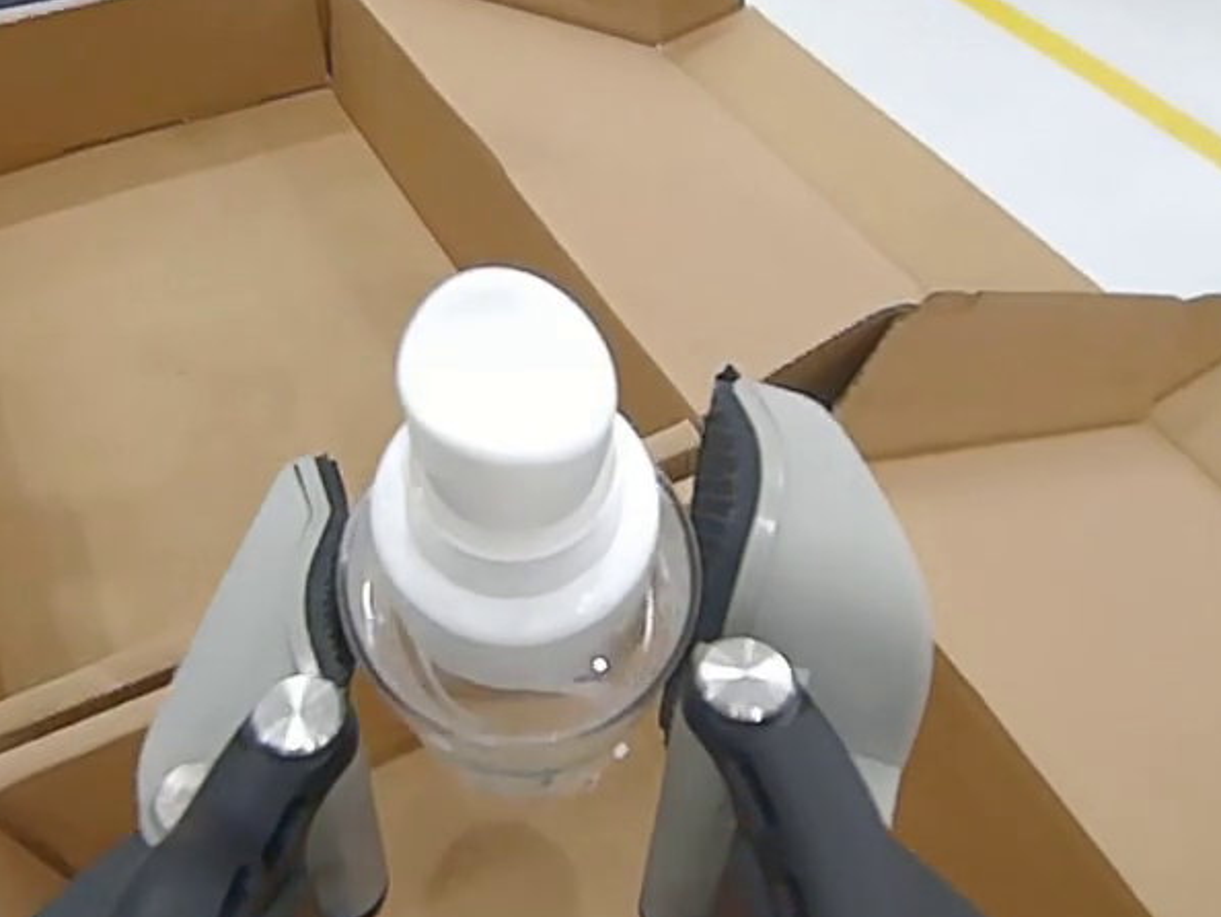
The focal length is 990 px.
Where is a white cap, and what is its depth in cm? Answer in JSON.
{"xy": [512, 500], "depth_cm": 8.6}
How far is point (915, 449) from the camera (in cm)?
29.4
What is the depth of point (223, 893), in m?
0.073
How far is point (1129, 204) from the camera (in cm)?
148.1
